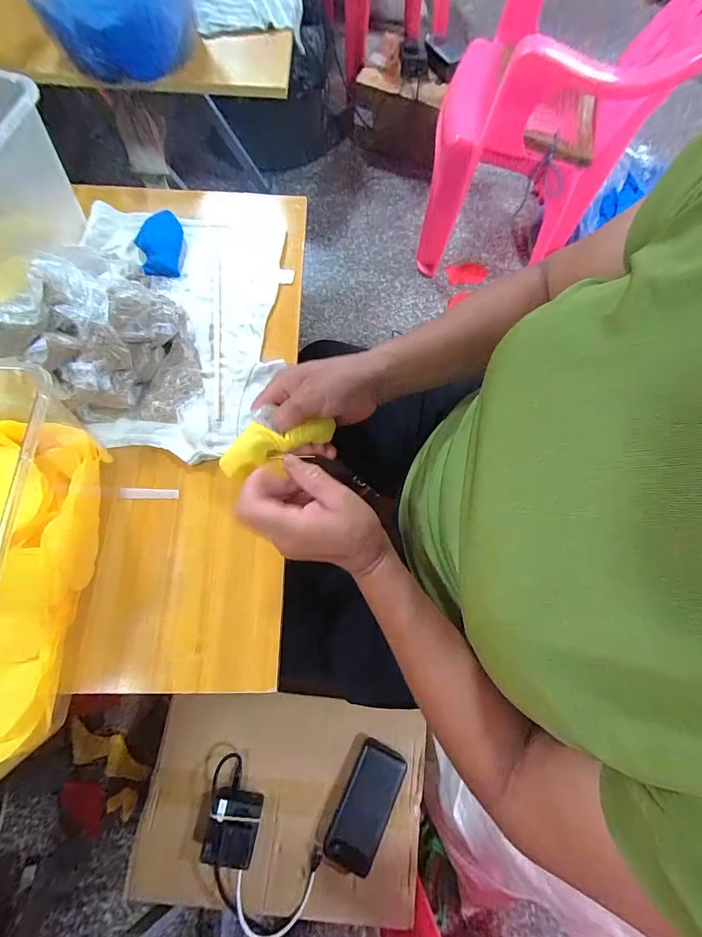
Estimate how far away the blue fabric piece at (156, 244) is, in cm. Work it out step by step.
Edge pixels: (159, 211), (159, 277)
True size ~ 8.1 cm
Size in pixels = 277 - 211 = 66 px
Focal length ~ 380 px
Distance = focal length * true size / size in pixels = 380 * 8.1 / 66 = 46.6 cm
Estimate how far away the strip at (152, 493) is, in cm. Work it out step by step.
Edge pixels: (119, 493), (179, 494)
True size ~ 6.2 cm
Size in pixels = sqrt((179 - 119)**2 + (494 - 493)**2) = 60 px
Distance = focal length * true size / size in pixels = 380 * 6.2 / 60 = 39.3 cm
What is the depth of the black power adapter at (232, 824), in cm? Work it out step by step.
Edge pixels: (241, 789), (222, 867)
True size ~ 12.0 cm
Size in pixels = sqrt((241 - 222)**2 + (867 - 789)**2) = 80 px
Distance = focal length * true size / size in pixels = 380 * 12.0 / 80 = 57.0 cm
